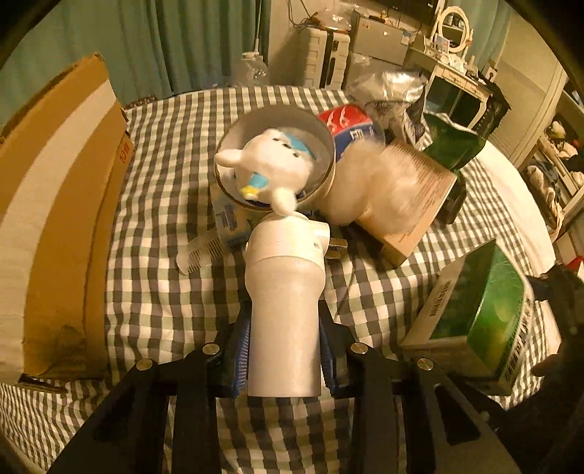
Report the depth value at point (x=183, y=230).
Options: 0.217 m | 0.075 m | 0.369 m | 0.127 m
0.217 m
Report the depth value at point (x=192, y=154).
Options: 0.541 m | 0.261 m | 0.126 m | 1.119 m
0.261 m
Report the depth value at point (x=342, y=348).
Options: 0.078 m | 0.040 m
0.078 m
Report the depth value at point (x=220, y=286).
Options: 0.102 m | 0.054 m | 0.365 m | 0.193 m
0.193 m
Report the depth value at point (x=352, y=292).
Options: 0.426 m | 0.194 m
0.194 m
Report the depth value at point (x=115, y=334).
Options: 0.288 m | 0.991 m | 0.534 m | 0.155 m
0.155 m
